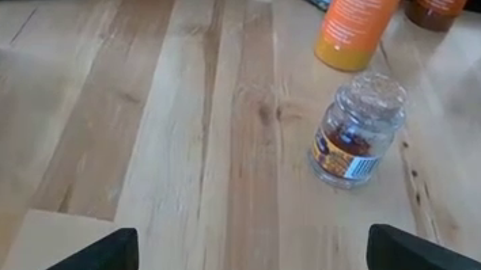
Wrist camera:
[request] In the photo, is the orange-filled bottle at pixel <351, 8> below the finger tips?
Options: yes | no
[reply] no
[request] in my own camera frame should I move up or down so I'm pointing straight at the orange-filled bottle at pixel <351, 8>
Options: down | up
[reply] up
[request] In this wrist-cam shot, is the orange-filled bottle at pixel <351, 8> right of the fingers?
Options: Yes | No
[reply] Yes
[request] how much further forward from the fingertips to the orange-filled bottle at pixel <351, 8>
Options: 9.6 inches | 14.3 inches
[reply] 9.6 inches
